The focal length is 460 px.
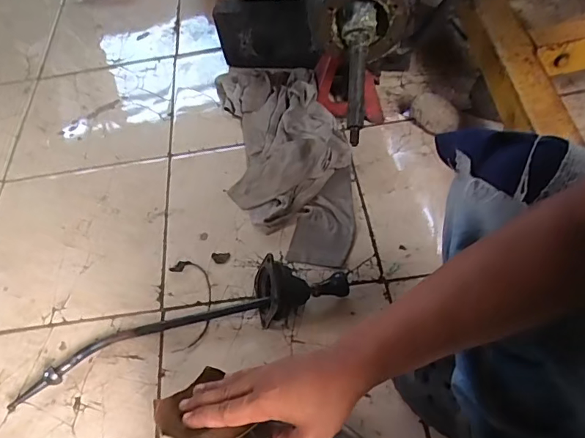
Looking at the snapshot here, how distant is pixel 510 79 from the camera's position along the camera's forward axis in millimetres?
822

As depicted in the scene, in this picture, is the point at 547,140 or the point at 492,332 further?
the point at 547,140

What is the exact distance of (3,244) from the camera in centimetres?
91.4

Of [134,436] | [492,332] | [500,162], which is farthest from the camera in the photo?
[134,436]

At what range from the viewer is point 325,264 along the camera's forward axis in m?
0.85

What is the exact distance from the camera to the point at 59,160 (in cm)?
107.0

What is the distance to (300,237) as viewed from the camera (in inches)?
34.89

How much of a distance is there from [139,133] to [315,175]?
17.82 inches

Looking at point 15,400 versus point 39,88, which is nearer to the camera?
point 15,400

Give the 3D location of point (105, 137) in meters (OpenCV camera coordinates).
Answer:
(-0.443, -0.192, 1.086)

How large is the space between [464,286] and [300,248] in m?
0.53

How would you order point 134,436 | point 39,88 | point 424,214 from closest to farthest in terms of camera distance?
point 134,436, point 424,214, point 39,88

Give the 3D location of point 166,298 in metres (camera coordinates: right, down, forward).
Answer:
(-0.232, 0.147, 0.835)

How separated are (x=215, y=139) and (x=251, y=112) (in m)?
0.10

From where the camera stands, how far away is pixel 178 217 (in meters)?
0.95

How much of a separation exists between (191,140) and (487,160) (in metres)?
0.79

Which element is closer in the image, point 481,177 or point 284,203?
point 481,177

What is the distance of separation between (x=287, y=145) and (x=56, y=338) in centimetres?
57.9

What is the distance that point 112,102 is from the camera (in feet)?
3.90

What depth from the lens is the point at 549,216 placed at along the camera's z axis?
1.078ft

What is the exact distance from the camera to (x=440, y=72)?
1.08m

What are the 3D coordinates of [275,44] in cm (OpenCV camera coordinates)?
(-4.4, -42.0, 115.1)

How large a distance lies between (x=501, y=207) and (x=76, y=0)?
4.859 ft
